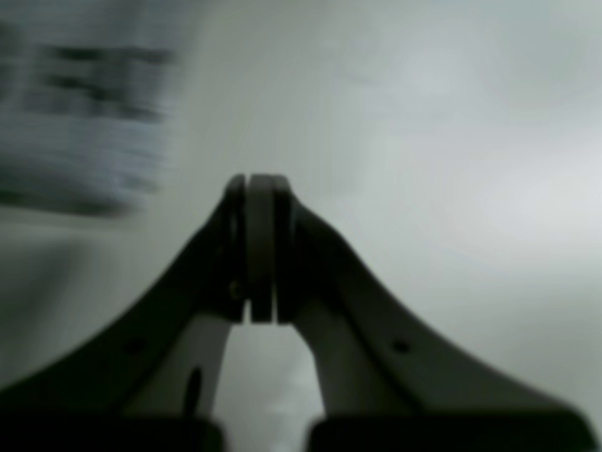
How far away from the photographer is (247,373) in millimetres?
184

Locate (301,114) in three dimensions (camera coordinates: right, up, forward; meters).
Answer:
(0.000, 0.061, 0.191)

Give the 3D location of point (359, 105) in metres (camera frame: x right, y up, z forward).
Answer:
(0.032, 0.067, 0.195)

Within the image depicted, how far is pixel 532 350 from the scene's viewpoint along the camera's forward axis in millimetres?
203

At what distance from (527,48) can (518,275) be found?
5.16 inches

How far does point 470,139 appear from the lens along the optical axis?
202 millimetres

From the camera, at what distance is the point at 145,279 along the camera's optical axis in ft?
0.588

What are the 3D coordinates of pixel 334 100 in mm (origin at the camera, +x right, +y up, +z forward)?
(18, 69, 193)

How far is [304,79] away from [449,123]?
0.278 ft

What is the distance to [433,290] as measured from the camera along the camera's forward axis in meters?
0.197

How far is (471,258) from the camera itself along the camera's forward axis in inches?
7.91

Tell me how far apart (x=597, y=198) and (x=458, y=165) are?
8.5 cm

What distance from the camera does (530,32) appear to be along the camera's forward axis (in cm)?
21.0

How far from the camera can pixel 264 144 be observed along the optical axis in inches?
7.42

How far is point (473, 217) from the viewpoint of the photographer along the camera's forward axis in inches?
7.92

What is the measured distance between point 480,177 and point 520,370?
0.110 metres

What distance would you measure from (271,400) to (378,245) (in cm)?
10.2

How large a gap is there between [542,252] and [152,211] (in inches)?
8.63
